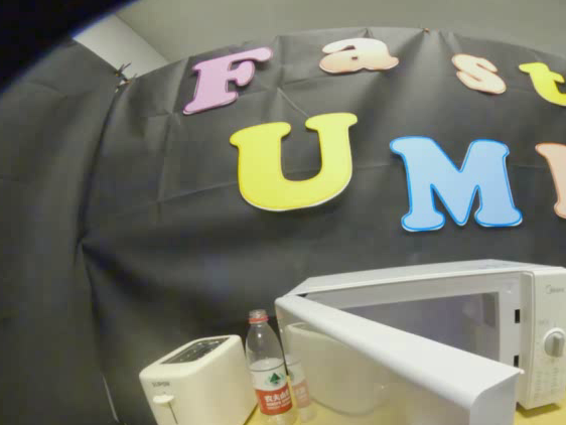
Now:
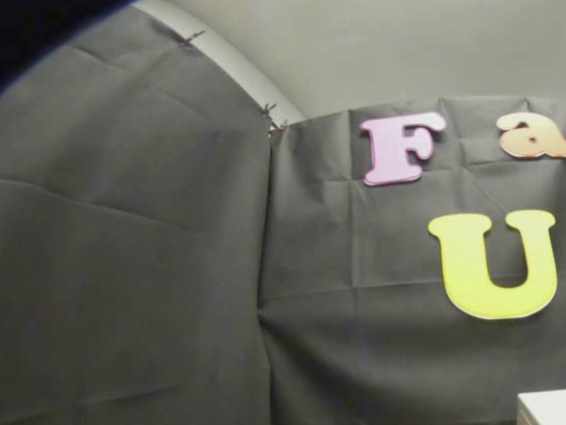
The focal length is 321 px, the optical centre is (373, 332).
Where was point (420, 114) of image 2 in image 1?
[251, 50]
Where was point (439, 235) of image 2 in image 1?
[239, 144]
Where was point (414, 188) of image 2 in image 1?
[227, 111]
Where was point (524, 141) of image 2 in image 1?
[345, 60]
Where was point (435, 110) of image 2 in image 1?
[267, 45]
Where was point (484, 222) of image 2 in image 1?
[284, 127]
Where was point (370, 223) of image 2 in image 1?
[181, 145]
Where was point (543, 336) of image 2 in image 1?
[346, 226]
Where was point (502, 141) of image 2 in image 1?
[322, 62]
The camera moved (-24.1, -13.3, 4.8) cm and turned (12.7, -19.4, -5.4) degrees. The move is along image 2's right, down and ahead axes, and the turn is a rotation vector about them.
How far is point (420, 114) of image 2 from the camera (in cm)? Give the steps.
In image 1: (251, 50)
Lens distortion: too large to triangulate
Estimated depth ≈ 91.2 cm
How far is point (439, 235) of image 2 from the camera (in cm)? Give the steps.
In image 1: (239, 144)
Lens distortion: too large to triangulate
Estimated depth ≈ 84.8 cm
